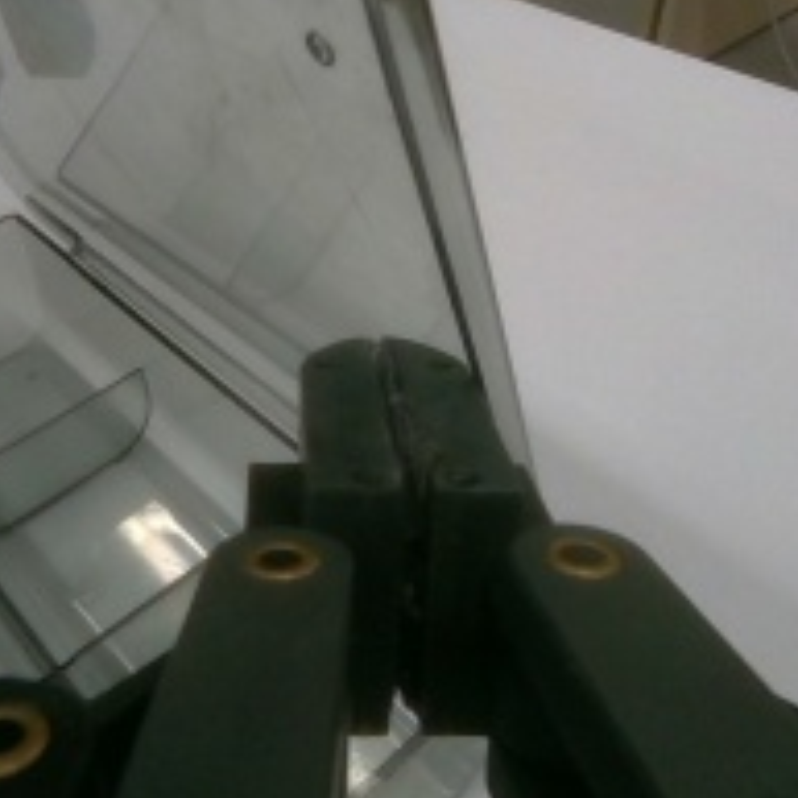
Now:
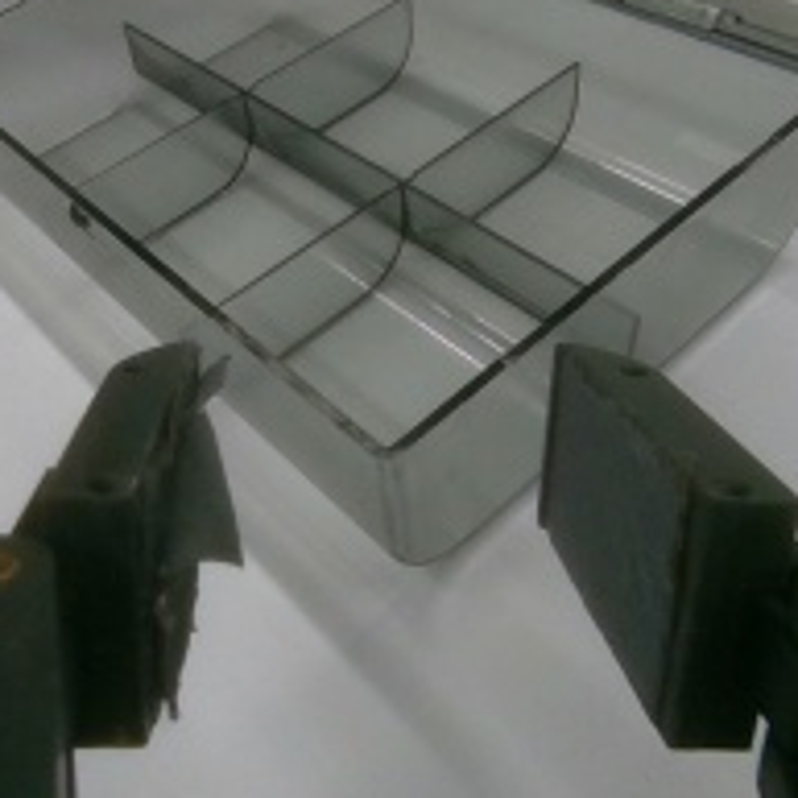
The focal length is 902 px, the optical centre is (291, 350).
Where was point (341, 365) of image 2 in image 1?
out of view
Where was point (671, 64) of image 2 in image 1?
hidden
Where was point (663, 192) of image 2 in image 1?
hidden
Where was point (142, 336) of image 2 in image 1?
out of view
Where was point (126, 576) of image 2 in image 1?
on the gripper
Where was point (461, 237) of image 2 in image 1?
hidden
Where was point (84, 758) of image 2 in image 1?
out of view
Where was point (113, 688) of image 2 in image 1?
on the gripper
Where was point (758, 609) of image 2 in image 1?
on the gripper
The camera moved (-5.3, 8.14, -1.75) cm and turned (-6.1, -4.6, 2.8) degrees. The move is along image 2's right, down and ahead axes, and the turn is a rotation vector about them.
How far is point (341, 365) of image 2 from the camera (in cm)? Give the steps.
In image 1: out of view, so can't triangulate
Estimated depth ≈ 19.9 cm
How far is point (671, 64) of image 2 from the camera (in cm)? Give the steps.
In image 1: hidden, so can't triangulate
Estimated depth ≈ 19.9 cm
